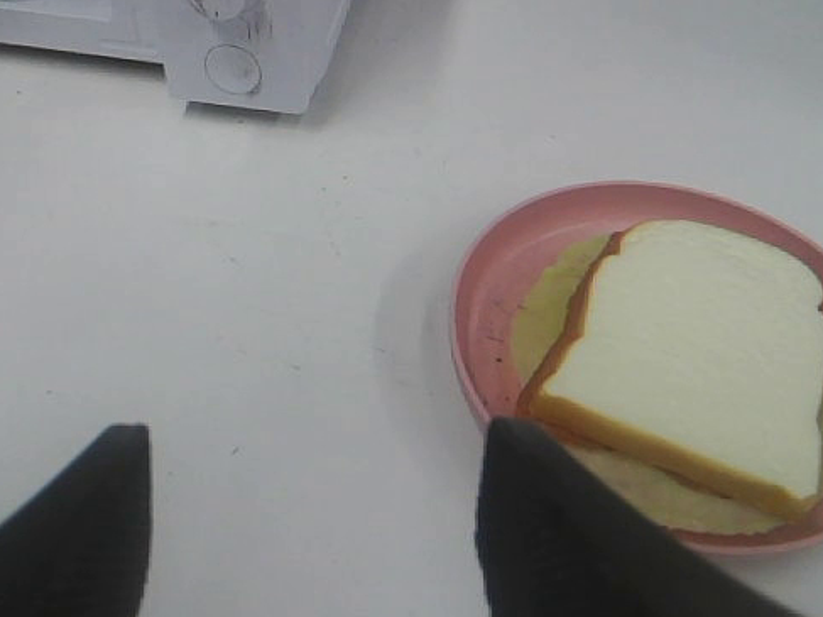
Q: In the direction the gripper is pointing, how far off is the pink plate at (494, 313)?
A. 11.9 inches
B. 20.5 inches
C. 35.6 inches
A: A.
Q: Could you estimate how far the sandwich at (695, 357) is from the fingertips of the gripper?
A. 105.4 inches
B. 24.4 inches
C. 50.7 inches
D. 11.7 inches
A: D.
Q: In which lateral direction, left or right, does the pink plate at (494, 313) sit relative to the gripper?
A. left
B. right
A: B.
